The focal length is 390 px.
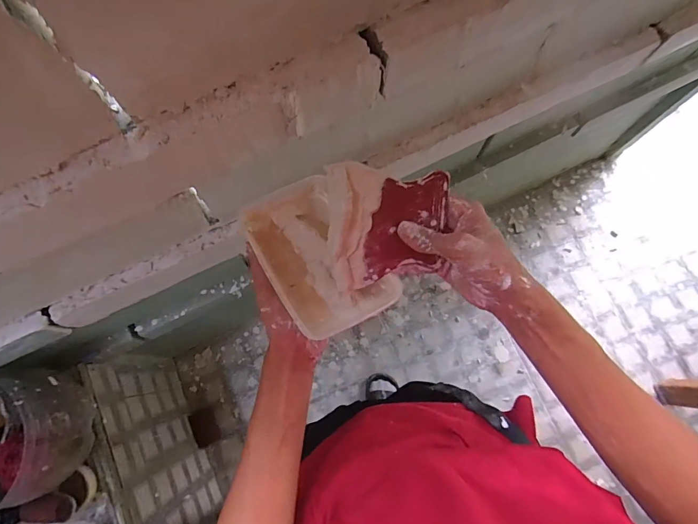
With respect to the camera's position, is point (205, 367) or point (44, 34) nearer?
point (44, 34)

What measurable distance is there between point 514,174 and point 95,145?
1.362 metres

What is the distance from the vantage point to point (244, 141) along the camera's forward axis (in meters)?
0.449

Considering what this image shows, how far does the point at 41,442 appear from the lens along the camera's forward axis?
64.2 cm

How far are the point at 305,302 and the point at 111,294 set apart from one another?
43.2 centimetres

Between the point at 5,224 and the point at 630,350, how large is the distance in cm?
170.8

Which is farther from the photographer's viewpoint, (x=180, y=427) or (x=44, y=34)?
(x=180, y=427)

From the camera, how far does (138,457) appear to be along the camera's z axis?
2.987 ft

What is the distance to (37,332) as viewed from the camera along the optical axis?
0.621 m

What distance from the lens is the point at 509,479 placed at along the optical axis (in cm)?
34.0

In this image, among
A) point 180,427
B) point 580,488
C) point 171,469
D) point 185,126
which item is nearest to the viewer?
point 580,488

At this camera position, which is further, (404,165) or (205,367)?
(205,367)

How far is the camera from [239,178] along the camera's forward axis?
0.479 metres

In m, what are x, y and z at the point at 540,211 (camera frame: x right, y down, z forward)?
(0.700, -0.185, 1.517)

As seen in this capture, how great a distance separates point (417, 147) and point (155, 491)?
0.983 m

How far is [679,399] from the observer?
1.288 meters

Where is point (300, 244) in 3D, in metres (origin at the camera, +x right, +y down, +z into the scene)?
(-0.054, -0.019, 0.433)

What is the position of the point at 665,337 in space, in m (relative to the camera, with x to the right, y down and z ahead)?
(1.058, 0.254, 1.416)

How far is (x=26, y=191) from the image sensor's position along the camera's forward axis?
0.389m

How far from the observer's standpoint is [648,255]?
1.471 metres

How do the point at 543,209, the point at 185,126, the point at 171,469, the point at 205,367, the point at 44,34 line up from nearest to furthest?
the point at 44,34
the point at 185,126
the point at 171,469
the point at 205,367
the point at 543,209

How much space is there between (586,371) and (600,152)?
4.336 feet

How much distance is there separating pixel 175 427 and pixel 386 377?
69.1 cm
